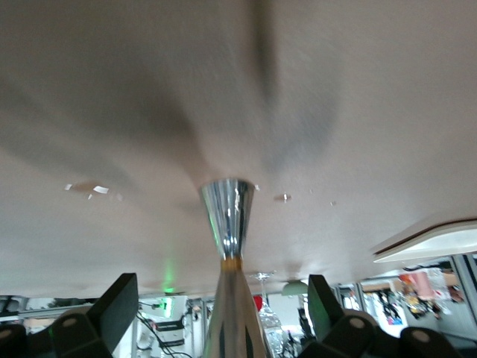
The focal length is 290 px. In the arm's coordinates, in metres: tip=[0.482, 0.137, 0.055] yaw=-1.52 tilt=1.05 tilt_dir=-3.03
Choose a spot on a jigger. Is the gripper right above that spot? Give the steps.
Jigger: at (227, 216)
Where the gripper would land: (222, 291)
Offset right in the picture: about 0.007 m
Offset up in the picture: about -0.007 m, after correcting for the viewing angle (in raw pixels, the point is above the landing spot)
Picture right, in the arm's axes = (cos(yaw), sin(yaw)) = (cos(-1.52), sin(-1.52)) = (0.051, -0.999)
Picture up, in the arm's axes = (-sin(yaw), cos(yaw)) = (0.999, 0.051)
Move = offset right * picture right + offset up * picture up = 0.007 * (0.051, -0.999) + (-0.007) * (0.999, 0.051) = (-0.007, -0.007) m
New position = tip + move = (0.482, 0.137) + (-0.007, -0.007) = (0.475, 0.130) m
Distance to move = sqrt((-0.007)^2 + (-0.007)^2) = 0.010 m
Lined up (within 0.02 m)? 0.010 < 0.02, so yes
